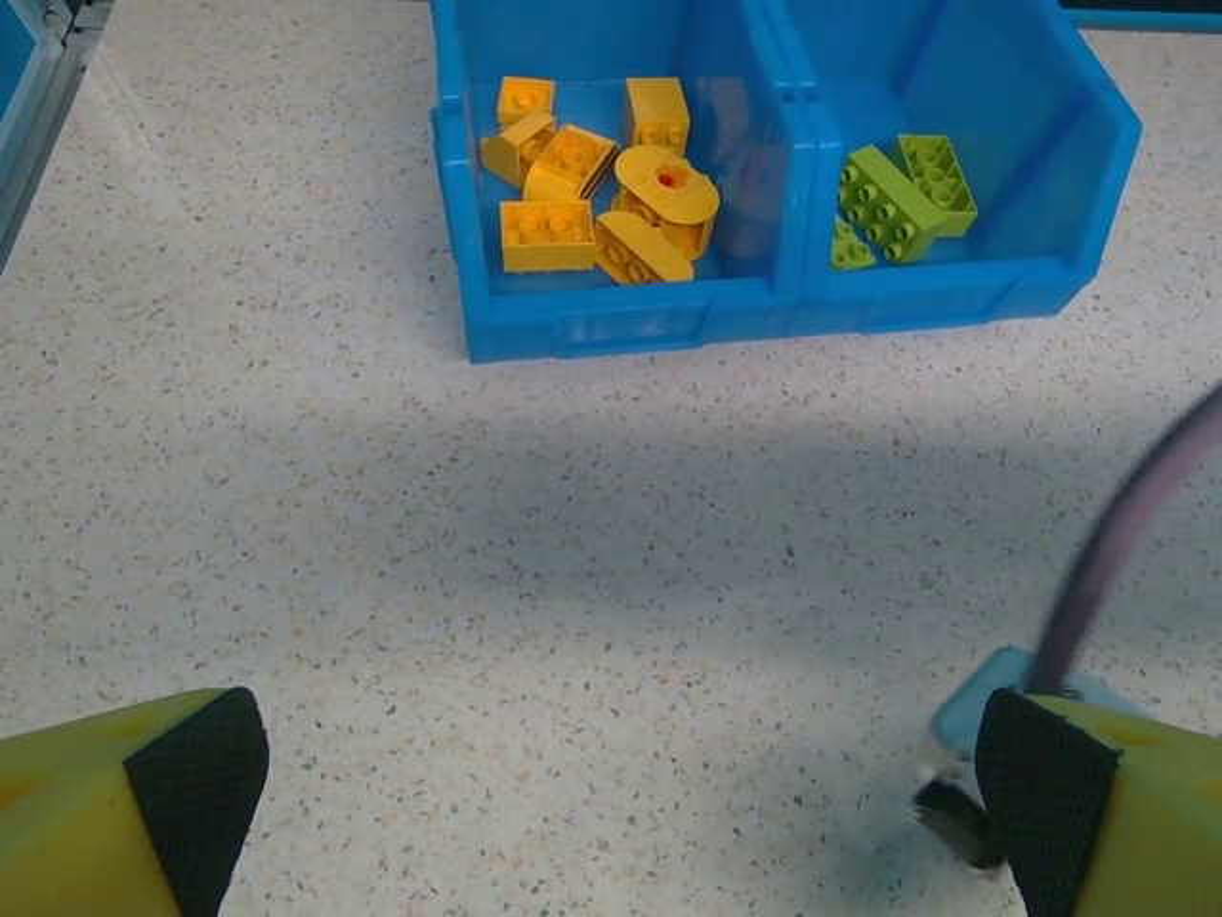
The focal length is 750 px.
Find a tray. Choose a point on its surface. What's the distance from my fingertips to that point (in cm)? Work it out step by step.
Where the fingertips would meet: pixel (621, 730), depth ≈ 9.3 cm
Tray: pixel (632, 316), depth ≈ 33.7 cm
Forward = object depth - fingertip depth = 33.7 - 9.3 = 24.4 cm
Right of the fingertips ≈ 0.9 cm
Down from the fingertips ≈ -9.8 cm
Distance = √(forward² + right² + down²) = √(24.4² + 0.9² + (-9.8)²) = 26.3 cm
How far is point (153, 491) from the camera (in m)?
0.34
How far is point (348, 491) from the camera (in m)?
0.34
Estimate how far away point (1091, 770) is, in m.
0.07
